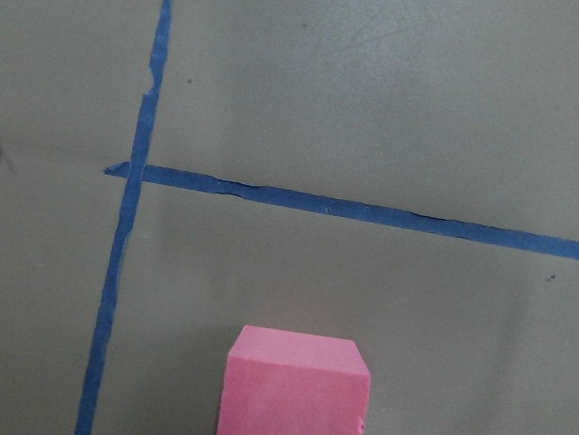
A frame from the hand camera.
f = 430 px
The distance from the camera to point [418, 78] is 24.8 cm.
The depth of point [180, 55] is 25.3 cm.
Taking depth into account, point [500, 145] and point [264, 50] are 14.5 cm apart.
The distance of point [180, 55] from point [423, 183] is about 15.9 cm.
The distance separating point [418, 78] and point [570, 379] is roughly 18.7 cm.
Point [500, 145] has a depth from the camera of 24.5 cm.
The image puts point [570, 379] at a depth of 23.9 cm.
